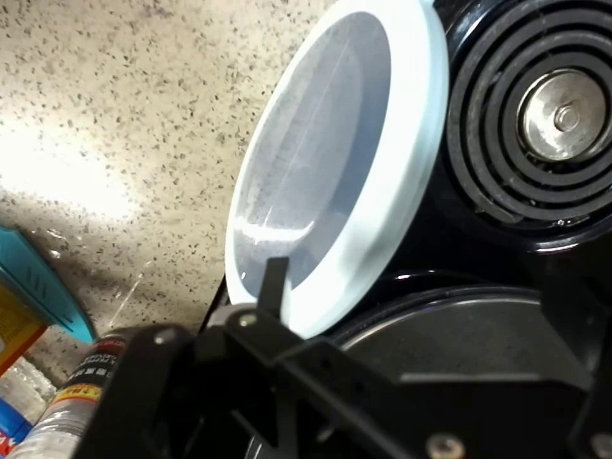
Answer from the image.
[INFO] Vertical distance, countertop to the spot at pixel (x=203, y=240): 0.0 centimeters
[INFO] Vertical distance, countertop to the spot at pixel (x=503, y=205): 5.3 centimeters
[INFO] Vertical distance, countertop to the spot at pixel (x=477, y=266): 3.9 centimeters
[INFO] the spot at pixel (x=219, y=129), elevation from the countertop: 0.0 centimeters
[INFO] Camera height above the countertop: 33.6 centimeters
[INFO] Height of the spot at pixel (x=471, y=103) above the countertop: 5.5 centimeters
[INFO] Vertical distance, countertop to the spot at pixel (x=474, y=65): 5.5 centimeters
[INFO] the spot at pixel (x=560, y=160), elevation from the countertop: 5.2 centimeters
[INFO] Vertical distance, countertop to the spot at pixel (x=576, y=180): 5.4 centimeters
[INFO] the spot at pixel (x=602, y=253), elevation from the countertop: 2.9 centimeters
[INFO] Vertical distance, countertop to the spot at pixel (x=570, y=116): 5.8 centimeters
